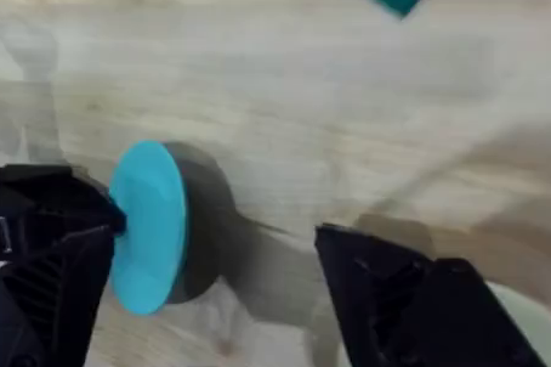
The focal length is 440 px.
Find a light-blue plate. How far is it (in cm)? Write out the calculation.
Position in the image: (148, 195)
Endpoints: (147, 141), (150, 312)
Apparent size = √((150 − 147)² + (312 − 141)²) = 171 px
Real size ≈ 11.3 cm
Distance = focal length × real size ÷ apparent size = 440 × 11.3 ÷ 171 = 29.1 cm
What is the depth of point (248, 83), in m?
0.28
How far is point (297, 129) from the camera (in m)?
0.27
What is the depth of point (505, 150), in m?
0.21
